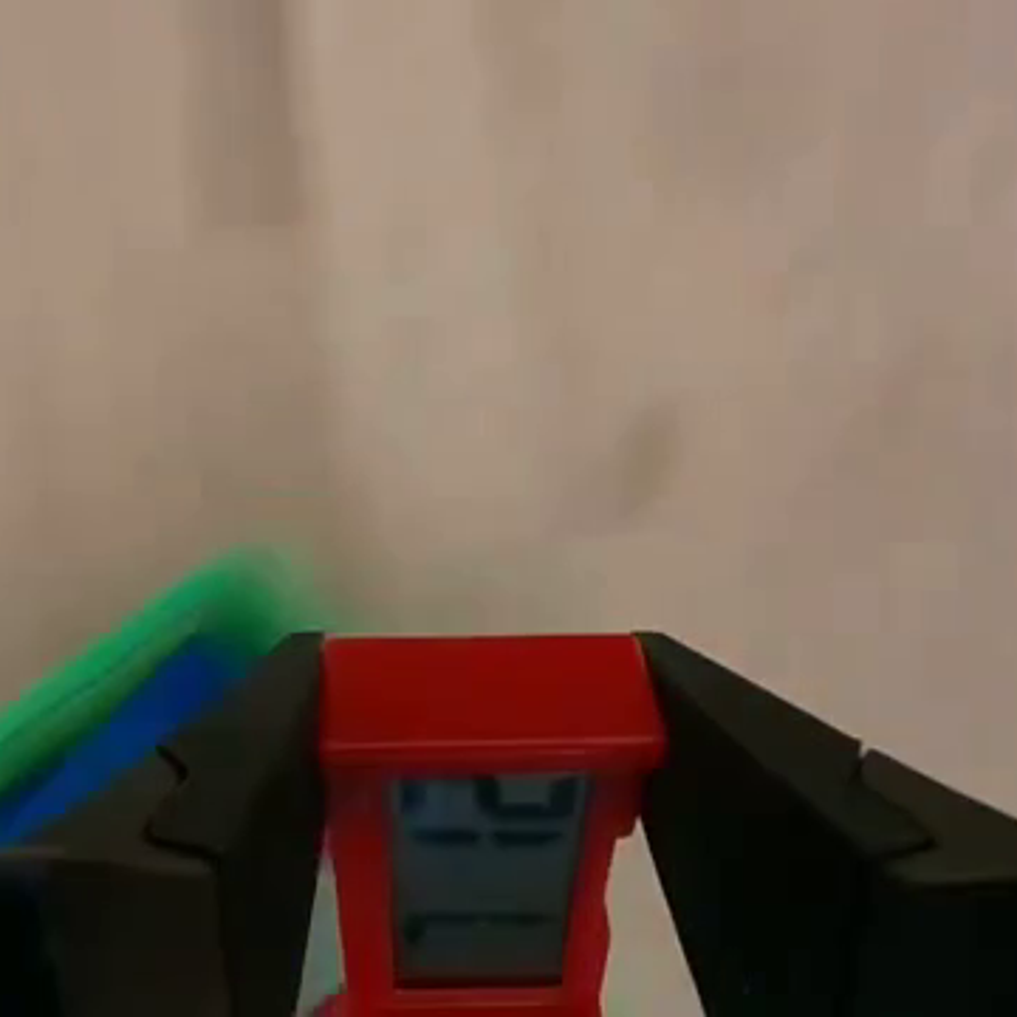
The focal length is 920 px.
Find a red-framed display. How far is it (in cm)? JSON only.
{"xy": [490, 735], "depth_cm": 8.5}
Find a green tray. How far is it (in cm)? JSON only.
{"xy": [241, 603], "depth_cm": 21.0}
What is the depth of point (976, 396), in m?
0.22
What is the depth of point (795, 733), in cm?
7.8
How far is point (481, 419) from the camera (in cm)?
21.3
